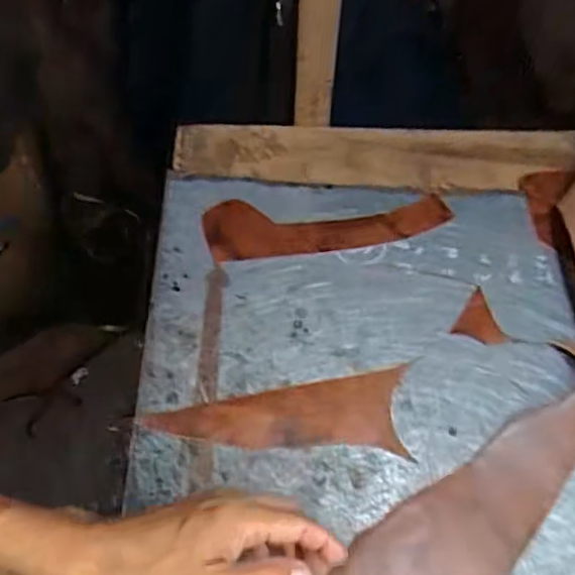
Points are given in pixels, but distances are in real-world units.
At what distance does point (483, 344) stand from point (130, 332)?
1.10 metres

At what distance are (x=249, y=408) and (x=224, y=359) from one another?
4.7 centimetres

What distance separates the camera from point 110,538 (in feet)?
1.03

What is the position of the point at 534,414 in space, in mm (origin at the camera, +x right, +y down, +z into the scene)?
(193, 99, 468)

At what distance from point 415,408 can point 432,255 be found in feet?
0.49

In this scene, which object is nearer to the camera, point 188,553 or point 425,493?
point 188,553

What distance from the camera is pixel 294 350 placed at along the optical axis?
49.9 cm

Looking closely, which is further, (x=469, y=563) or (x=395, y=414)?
(x=395, y=414)

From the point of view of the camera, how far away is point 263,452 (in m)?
0.45

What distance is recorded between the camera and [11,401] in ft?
4.54

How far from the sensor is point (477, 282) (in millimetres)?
543

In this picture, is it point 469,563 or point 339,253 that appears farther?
point 339,253

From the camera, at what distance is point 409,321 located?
519 millimetres

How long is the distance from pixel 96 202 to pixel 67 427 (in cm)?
52.3

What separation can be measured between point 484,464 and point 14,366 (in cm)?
123.4

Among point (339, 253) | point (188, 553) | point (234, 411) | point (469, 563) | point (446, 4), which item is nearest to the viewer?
point (188, 553)

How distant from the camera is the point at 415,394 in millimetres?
484

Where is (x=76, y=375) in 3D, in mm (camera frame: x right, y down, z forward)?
(-502, 210, 1420)

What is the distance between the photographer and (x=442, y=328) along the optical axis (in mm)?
516

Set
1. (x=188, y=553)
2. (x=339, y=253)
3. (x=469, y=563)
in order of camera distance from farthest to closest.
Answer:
(x=339, y=253), (x=469, y=563), (x=188, y=553)

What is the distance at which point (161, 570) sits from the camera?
1.020 feet

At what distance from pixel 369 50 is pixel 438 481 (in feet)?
3.78

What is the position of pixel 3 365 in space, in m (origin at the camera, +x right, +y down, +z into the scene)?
(-0.663, 0.183, 1.397)
